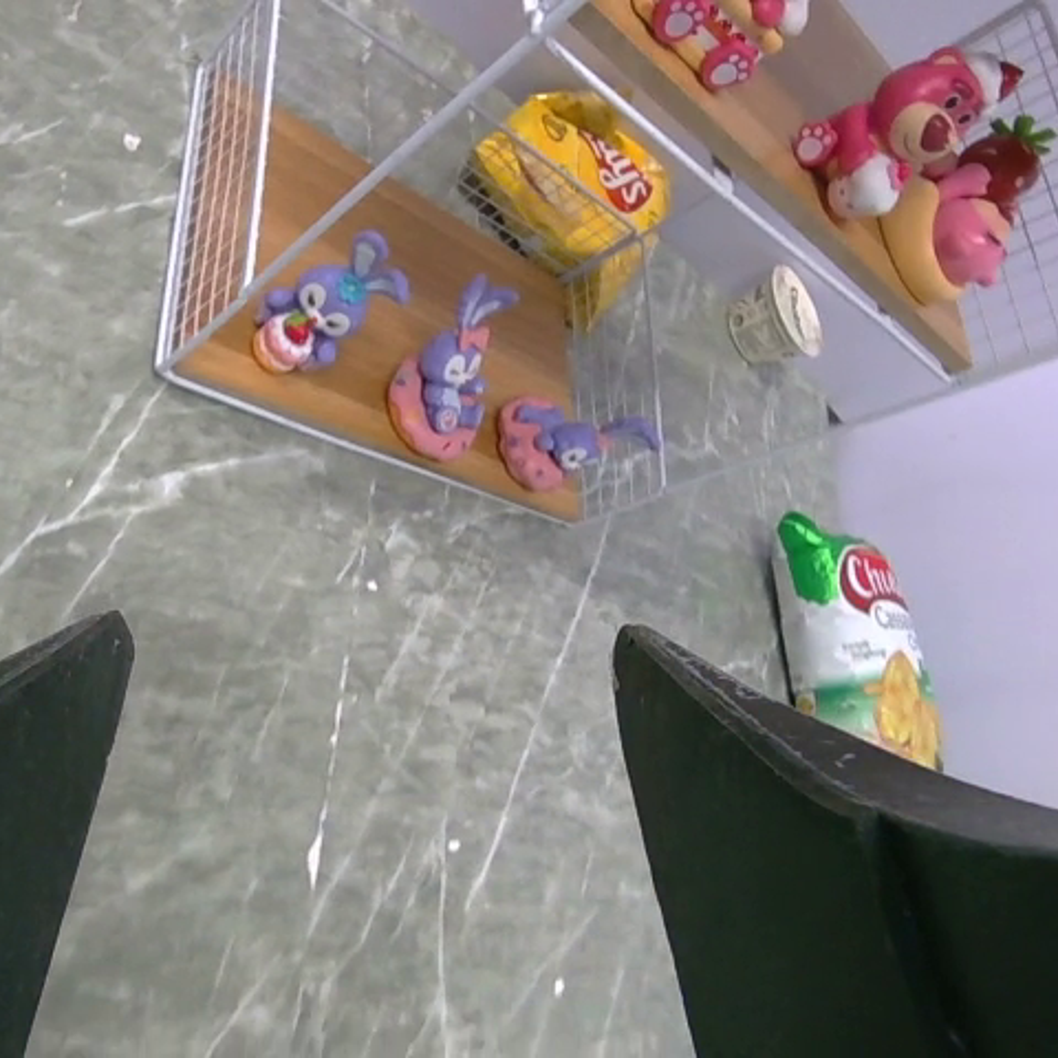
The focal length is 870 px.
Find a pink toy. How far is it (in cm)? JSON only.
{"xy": [869, 148], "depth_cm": 30.8}
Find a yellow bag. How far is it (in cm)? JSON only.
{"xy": [565, 225], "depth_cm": 61.7}
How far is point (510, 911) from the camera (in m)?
0.465
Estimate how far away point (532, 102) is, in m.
0.665
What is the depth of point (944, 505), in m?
0.875
